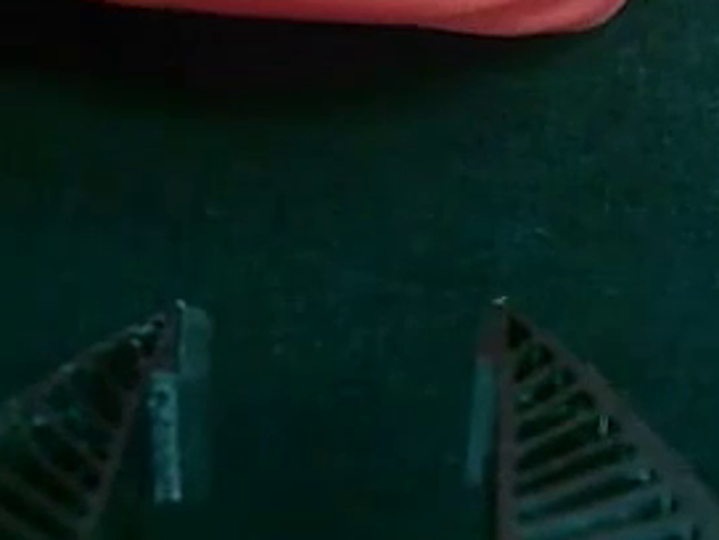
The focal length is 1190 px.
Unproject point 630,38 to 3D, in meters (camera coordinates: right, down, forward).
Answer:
(0.042, -0.036, 0.188)

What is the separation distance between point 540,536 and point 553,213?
0.339ft

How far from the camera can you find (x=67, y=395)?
4.61 inches

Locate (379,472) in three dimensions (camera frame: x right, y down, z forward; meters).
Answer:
(0.003, 0.035, 0.212)

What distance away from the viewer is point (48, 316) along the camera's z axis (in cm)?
19.7

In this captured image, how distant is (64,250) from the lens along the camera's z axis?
19.3cm

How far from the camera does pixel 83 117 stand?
0.609 ft

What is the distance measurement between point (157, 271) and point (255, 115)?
0.031 meters

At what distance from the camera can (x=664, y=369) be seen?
0.209 m

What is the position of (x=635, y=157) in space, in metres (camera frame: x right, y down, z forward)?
(0.044, -0.018, 0.195)

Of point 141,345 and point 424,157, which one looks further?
point 424,157

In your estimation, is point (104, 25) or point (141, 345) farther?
point (104, 25)

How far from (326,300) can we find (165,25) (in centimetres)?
5.3

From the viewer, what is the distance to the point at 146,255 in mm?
195

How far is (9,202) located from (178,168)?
0.092 ft

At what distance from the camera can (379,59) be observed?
0.186 m

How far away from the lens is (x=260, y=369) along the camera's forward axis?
0.667 feet

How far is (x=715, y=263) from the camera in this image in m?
0.203

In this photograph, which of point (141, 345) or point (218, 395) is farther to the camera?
point (218, 395)

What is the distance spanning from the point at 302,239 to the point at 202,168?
0.020m

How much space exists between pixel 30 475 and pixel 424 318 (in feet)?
0.345
